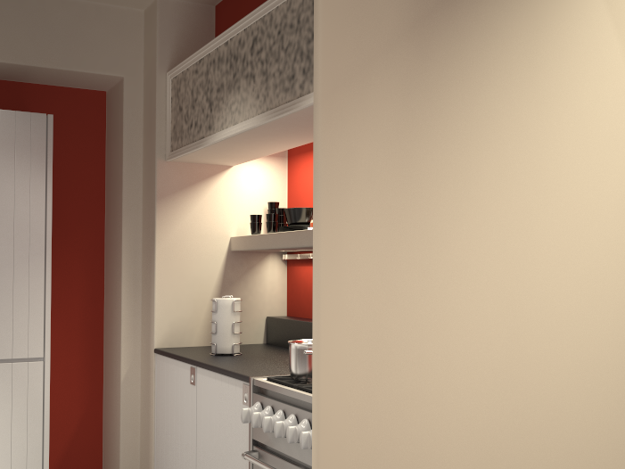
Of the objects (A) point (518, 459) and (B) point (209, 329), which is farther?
(B) point (209, 329)

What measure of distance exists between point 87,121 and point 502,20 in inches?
197

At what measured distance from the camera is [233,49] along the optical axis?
12.1ft

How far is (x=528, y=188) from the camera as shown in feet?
0.77

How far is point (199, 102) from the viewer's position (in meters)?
4.07

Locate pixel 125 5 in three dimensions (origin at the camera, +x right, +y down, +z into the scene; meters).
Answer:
(-1.10, -1.34, 4.68)

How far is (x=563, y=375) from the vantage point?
0.72 feet

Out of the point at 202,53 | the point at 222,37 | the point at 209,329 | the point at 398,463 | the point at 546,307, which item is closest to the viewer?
the point at 546,307

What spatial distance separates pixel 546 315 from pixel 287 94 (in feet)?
9.80

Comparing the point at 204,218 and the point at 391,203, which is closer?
the point at 391,203

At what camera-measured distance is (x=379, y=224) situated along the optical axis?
0.30m

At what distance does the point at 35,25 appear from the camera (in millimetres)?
4457

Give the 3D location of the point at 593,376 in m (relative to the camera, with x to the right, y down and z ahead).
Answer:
(0.07, 0.04, 0.21)

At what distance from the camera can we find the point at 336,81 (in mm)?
338

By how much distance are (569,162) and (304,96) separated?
2835 mm

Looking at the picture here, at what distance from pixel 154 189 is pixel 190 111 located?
55cm

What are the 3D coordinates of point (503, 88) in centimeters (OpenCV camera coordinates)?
(6, -4, 25)

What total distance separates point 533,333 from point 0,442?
4.24 metres

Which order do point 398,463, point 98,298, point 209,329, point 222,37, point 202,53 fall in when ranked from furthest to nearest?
point 98,298 → point 209,329 → point 202,53 → point 222,37 → point 398,463

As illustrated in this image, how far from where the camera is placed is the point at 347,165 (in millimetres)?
327

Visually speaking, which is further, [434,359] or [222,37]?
[222,37]

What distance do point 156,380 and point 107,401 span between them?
66 centimetres

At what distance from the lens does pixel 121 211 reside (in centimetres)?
466
